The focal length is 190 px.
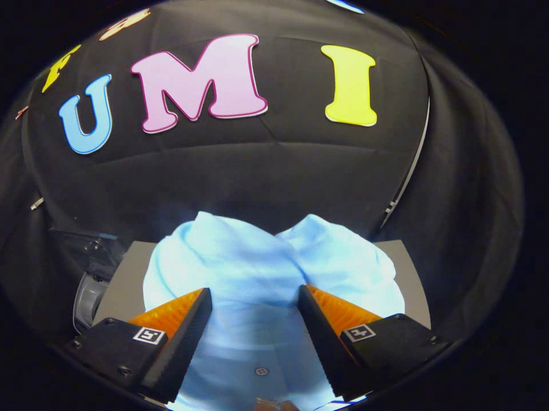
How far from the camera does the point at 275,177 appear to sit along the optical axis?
1.830 ft

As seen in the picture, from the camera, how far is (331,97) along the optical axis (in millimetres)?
408

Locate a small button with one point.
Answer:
[261,371]

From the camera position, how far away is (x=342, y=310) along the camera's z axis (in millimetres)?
101

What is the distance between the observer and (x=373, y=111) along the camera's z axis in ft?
1.414

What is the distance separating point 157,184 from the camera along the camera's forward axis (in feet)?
1.763

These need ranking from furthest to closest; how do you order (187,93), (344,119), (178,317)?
(344,119)
(187,93)
(178,317)

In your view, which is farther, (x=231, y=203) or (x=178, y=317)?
(x=231, y=203)

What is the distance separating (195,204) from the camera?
601 millimetres

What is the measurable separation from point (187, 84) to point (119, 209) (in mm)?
624

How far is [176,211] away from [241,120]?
0.428m

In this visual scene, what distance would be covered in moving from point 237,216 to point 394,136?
631 millimetres

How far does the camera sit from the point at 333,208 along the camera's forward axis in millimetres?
650

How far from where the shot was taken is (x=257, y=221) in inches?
26.10

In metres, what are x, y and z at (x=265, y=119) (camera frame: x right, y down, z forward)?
(-0.019, -0.261, 0.443)

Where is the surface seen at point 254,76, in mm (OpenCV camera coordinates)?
(-39, -375, 363)

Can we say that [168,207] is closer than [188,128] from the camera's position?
No

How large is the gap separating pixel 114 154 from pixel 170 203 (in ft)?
0.995
